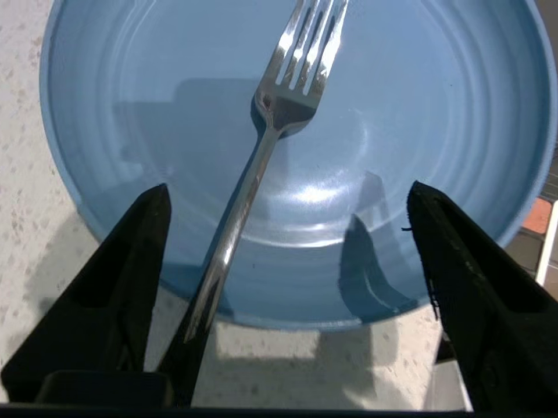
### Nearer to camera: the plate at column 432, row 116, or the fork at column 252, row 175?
The fork is nearer the lens.

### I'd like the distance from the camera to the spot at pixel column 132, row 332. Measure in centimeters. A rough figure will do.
Estimated at 8 centimeters.

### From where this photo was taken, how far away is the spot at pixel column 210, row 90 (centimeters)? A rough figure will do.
The depth is 16 centimeters.

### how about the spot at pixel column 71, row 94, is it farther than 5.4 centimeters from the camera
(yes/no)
yes

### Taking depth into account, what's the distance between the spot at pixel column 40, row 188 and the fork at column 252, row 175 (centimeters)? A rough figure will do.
My estimate is 9 centimeters.

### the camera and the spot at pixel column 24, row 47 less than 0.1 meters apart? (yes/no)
no

